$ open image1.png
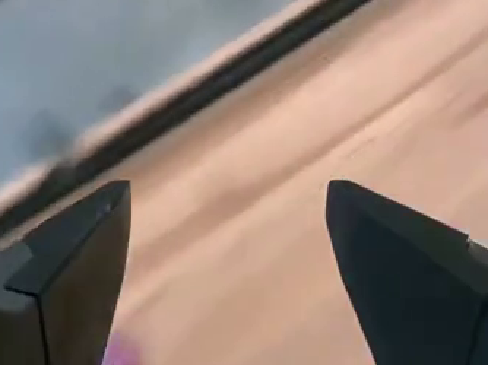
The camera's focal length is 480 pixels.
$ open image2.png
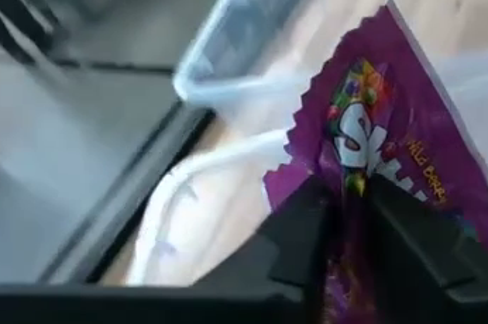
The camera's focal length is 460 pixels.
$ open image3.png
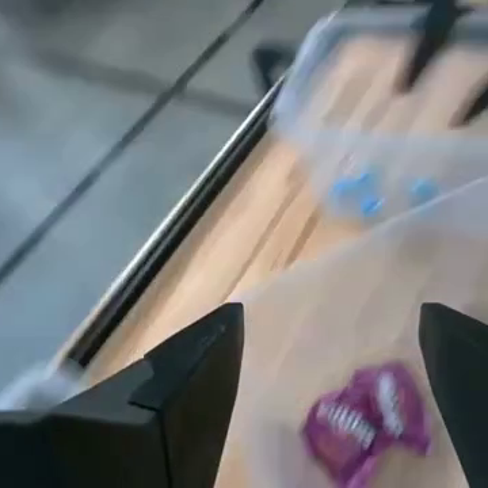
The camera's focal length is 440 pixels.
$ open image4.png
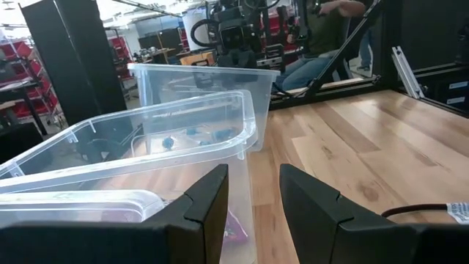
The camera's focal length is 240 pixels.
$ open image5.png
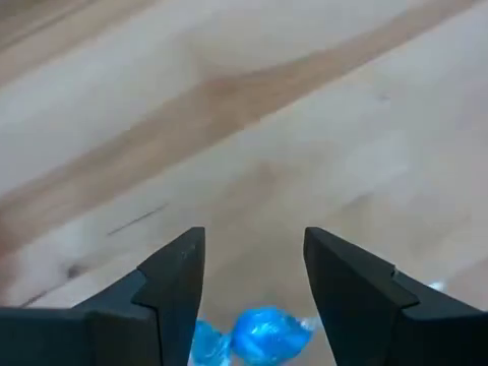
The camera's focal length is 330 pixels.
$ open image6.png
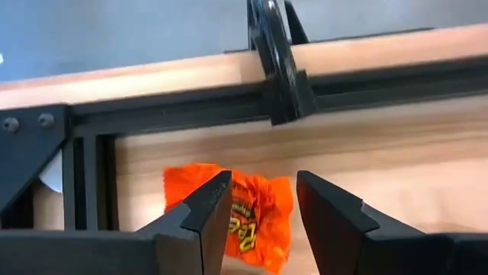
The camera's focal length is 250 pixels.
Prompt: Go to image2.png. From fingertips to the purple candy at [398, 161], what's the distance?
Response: 0.015 m.

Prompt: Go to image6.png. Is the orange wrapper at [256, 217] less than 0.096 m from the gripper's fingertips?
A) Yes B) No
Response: A)

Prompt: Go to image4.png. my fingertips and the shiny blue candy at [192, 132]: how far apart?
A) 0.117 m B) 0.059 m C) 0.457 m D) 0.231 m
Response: D)

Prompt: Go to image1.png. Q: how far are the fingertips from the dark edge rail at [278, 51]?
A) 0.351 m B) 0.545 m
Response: A)

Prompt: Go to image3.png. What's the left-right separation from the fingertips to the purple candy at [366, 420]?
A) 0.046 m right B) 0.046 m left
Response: A)

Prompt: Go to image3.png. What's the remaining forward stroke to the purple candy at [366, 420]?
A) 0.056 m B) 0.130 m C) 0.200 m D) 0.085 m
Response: C)

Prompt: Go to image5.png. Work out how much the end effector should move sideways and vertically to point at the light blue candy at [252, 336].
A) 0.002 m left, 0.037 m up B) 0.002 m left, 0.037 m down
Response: B)

